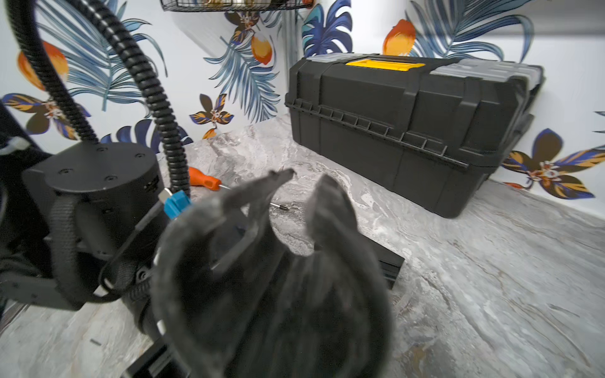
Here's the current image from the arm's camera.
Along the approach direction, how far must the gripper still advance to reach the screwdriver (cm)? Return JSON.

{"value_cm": 31.8}

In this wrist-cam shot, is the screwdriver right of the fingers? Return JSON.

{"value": false}

